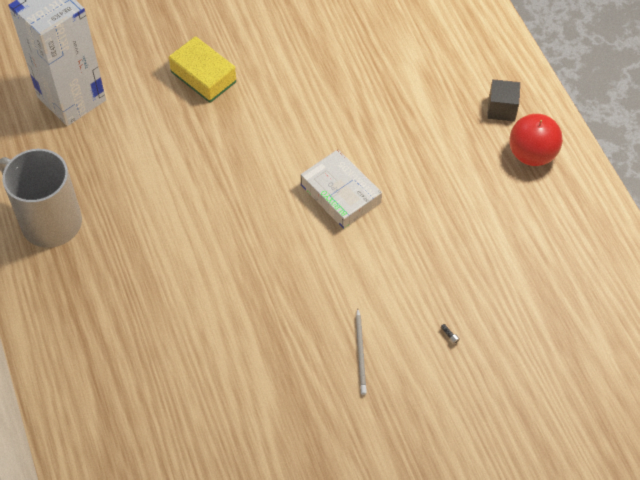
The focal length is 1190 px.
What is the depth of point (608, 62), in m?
2.670
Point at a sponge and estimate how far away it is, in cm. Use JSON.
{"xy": [202, 69], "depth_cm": 172.5}
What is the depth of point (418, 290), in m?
1.578
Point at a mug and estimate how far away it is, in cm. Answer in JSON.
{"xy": [39, 182], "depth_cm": 161.4}
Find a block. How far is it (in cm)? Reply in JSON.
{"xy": [503, 100], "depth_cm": 169.4}
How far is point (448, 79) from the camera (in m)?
1.765
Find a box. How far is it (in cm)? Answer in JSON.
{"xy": [341, 188], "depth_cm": 162.9}
